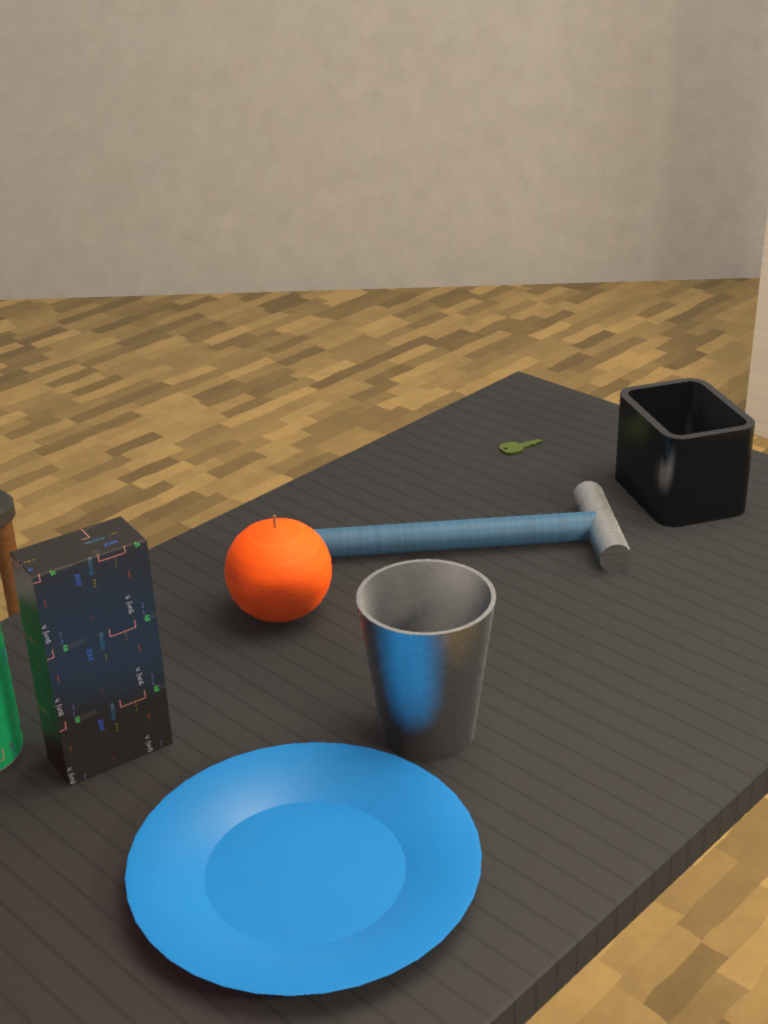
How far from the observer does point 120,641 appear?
2.943 ft

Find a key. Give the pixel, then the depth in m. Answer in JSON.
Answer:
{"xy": [517, 447], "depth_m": 1.331}

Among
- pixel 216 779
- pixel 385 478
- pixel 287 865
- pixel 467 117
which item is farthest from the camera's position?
pixel 467 117

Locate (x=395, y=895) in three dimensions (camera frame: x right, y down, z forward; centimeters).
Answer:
(0.7, 22.8, 82.1)

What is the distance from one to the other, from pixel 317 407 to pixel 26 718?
7.349 feet

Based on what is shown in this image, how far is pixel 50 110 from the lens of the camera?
361.5cm

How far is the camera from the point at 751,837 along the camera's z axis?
192.1 centimetres

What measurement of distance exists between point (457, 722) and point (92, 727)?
0.24 m

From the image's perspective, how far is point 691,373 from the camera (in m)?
3.30

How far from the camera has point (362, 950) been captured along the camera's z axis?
2.547 feet

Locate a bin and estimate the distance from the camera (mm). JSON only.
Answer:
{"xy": [683, 463], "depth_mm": 1167}

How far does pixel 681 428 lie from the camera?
127.9 cm

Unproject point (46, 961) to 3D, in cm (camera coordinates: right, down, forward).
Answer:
(-19.2, 25.6, 79.0)

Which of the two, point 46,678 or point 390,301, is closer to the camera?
point 46,678

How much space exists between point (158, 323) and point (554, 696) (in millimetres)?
2852

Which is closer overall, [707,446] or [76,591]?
[76,591]

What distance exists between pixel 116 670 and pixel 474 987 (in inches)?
12.15

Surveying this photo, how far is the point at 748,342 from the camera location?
136.07 inches

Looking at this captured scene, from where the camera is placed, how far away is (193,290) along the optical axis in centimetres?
386.0
